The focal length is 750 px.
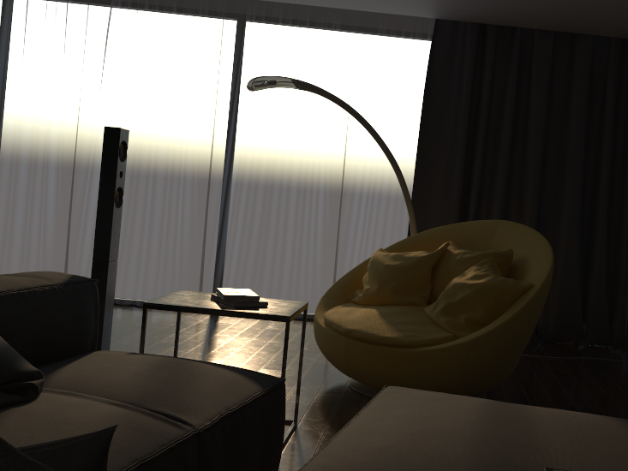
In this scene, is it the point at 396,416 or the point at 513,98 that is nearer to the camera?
the point at 396,416

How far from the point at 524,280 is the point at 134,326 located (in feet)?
9.55

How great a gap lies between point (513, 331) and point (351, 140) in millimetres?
3005

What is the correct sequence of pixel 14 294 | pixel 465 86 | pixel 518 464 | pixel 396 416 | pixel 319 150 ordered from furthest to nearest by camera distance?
pixel 319 150
pixel 465 86
pixel 14 294
pixel 396 416
pixel 518 464

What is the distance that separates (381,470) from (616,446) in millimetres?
711

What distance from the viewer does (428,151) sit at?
5.92m

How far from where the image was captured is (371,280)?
14.9 feet

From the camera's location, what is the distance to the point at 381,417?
2.30 m

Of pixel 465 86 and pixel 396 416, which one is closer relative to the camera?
pixel 396 416

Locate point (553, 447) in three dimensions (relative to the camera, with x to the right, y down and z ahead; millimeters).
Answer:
(641, 571, 1991)

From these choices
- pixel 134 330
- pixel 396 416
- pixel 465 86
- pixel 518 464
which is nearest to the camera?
pixel 518 464

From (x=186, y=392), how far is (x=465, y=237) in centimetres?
273

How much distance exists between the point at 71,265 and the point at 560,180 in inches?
160

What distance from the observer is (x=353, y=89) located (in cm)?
627

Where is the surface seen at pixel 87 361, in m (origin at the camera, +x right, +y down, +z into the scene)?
(-0.75, 0.42, 2.66)

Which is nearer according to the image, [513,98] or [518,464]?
[518,464]

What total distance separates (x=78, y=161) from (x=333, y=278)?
2293 mm

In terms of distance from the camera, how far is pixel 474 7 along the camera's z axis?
17.2 feet

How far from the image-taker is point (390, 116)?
20.7 feet

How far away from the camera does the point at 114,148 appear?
3361mm

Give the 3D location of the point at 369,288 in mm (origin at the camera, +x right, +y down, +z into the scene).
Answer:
(335, 316, 4536)

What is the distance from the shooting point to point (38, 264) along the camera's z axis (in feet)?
21.4

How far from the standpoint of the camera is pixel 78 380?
2391mm
